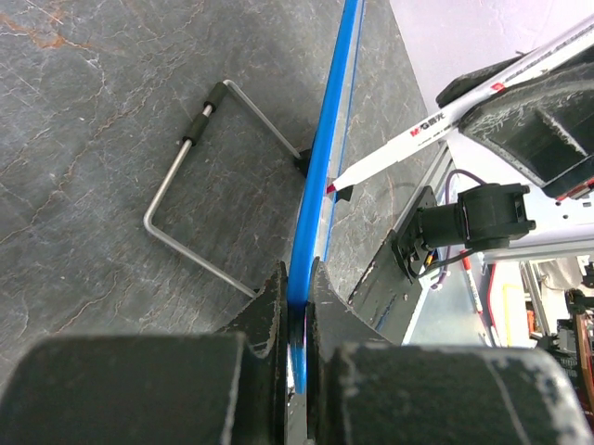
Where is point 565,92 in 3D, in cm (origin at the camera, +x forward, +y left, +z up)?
(14.5, -10.6, 5.3)

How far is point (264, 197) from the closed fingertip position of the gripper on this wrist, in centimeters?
17.8

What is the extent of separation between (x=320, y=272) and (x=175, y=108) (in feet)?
0.631

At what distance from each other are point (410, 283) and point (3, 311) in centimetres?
45.4

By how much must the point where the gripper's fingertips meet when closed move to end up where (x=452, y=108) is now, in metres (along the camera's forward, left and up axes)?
(-0.002, -0.063, 0.066)

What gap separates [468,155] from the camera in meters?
0.799

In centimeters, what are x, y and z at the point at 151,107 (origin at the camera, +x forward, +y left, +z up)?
(24.7, 10.3, 8.0)

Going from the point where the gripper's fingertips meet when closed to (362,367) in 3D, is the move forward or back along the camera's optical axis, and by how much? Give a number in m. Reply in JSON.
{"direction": "back", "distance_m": 0.112}

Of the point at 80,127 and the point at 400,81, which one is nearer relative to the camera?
the point at 80,127

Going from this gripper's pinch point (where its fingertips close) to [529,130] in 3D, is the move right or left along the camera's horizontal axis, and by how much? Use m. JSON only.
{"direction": "right", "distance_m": 0.103}

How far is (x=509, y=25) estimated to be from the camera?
0.619 metres

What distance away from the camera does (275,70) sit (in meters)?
0.361

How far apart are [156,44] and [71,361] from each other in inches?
10.97

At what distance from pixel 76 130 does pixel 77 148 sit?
0.011 m

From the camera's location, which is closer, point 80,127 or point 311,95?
point 80,127

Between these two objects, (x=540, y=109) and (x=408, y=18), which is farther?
(x=408, y=18)

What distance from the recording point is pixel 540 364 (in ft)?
0.107

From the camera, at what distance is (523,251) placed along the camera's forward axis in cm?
79.2

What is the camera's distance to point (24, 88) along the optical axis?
0.626 feet

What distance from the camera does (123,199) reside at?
222 mm

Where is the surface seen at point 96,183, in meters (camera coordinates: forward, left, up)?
(0.211, 0.121, 0.024)

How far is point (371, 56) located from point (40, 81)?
0.472 m

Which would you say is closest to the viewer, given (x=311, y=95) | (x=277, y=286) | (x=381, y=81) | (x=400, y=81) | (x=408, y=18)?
(x=277, y=286)

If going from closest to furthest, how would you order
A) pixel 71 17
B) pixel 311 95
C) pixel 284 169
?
pixel 71 17 → pixel 284 169 → pixel 311 95

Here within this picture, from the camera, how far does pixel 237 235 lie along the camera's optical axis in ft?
0.943

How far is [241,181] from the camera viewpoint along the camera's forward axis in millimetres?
302

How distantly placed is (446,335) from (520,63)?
530mm
